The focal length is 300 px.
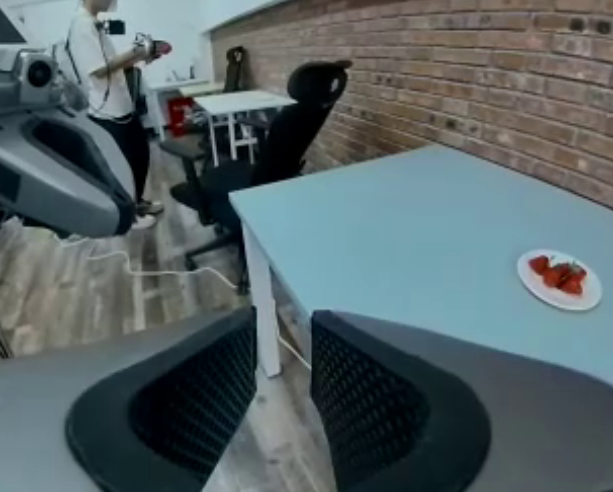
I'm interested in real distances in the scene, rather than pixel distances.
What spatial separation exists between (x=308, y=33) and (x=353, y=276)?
1636 millimetres

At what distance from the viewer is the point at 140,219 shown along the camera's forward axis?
2016 millimetres

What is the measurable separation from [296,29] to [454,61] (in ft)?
3.968

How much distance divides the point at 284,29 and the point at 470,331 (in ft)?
6.852

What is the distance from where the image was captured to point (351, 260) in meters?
0.559

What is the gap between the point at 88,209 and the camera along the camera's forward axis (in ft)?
0.437

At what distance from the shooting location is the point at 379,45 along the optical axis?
1116mm

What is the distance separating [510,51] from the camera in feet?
2.267

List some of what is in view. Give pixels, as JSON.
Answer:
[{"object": "white table leg", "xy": [261, 320]}]

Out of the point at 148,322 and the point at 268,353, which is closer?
the point at 268,353

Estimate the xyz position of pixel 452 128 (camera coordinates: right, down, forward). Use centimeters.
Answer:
(53.2, -39.4, 98.7)

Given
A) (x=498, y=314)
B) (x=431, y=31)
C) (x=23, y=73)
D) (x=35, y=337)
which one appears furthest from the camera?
(x=35, y=337)

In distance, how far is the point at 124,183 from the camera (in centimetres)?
16.0

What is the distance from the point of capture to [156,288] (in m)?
1.510

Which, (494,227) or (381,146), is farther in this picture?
(381,146)

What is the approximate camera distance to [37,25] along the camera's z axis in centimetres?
232.2

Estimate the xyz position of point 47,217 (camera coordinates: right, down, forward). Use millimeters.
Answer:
(-131, -7, 126)

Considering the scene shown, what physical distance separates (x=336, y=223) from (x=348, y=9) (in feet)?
3.935
